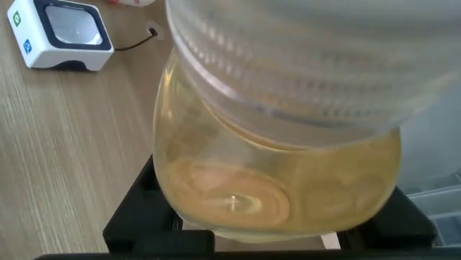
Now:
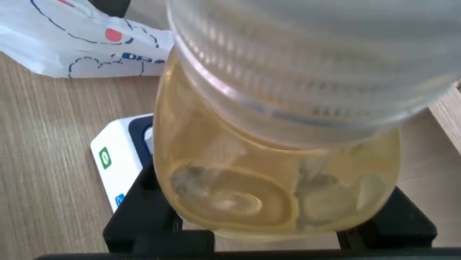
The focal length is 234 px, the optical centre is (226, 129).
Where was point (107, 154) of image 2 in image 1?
[18, 15]
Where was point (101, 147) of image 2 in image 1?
[14, 11]
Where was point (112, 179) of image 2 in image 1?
[23, 30]
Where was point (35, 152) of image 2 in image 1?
out of view
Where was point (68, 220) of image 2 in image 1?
out of view
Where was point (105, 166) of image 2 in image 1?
[18, 23]
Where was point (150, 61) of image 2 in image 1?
out of view
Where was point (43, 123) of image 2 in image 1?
out of view
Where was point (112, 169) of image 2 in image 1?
[22, 24]
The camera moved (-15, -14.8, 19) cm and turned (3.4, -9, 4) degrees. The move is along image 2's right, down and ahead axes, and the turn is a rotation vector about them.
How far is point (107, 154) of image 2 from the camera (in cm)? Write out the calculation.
In image 1: (18, 15)
Lens distortion: small
Without the rotation = (18, 15) rotated by (-3.4, 9, -4) degrees = (74, 55)
Shift in y = 55 - 154 = -99 px
Pixels from centre = 55 - 129 = -74 px
Depth = (focal length * move down - pixels from centre * move ahead) / shift = (234 * (-14.8) - (-74) * 19) / (-99) = (-3463.2 - (-1406)) / (-99) = -2057.2 / (-99) = 20.8 cm
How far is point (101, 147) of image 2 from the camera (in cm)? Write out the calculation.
In image 1: (14, 11)
Lens distortion: small
Without the rotation = (14, 11) rotated by (-3.4, 9, -4) degrees = (71, 52)
Shift in y = 52 - 147 = -95 px
Pixels from centre = 52 - 129 = -77 px
Depth = (focal length * move down - pixels from centre * move ahead) / shift = (234 * (-14.8) - (-77) * 19) / (-95) = (-3463.2 - (-1463)) / (-95) = -2000.2 / (-95) = 21.1 cm
